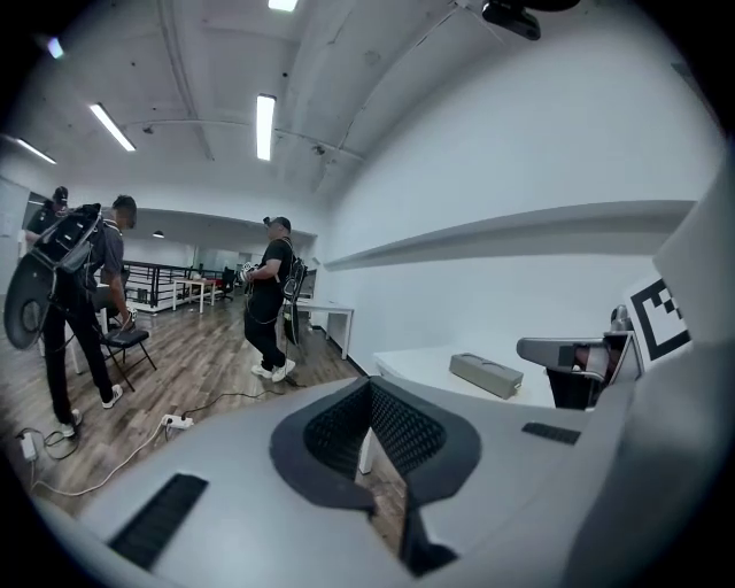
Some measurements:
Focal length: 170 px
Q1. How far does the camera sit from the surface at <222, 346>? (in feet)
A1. Along the camera's viewing axis, the surface at <222, 346> is 6.6 feet out.

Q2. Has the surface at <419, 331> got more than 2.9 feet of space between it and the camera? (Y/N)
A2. Y

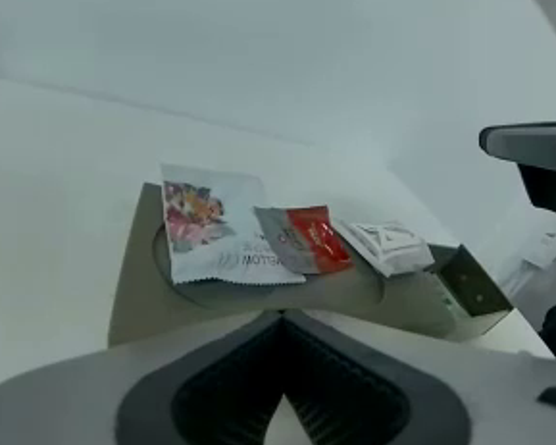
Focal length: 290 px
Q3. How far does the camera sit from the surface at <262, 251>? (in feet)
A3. Along the camera's viewing axis, the surface at <262, 251> is 0.6 feet out.

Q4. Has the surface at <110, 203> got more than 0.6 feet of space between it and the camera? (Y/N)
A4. Y

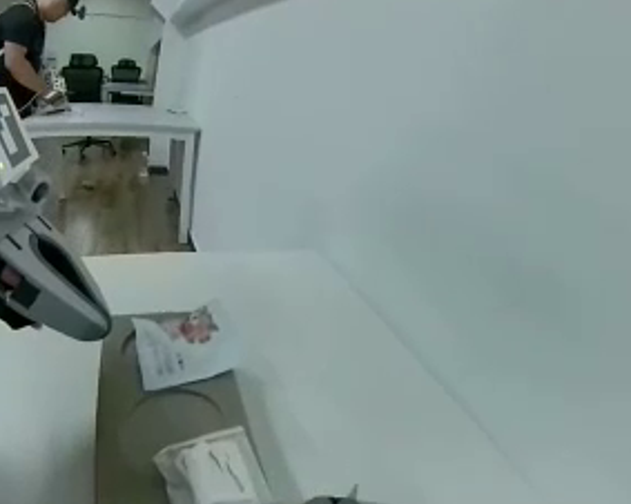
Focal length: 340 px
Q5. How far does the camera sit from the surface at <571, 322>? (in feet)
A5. Along the camera's viewing axis, the surface at <571, 322> is 1.0 feet out.

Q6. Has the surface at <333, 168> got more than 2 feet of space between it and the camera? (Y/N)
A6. Y

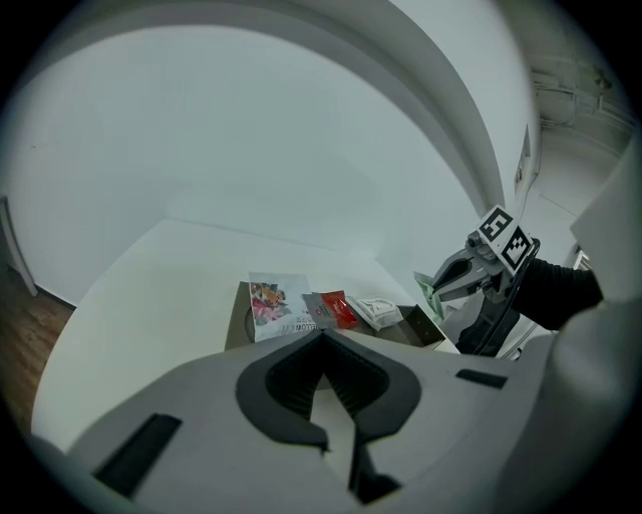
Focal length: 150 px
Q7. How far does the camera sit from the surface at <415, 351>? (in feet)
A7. Along the camera's viewing axis, the surface at <415, 351> is 0.2 feet out.

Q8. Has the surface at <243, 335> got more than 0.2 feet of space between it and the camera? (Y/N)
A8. Y

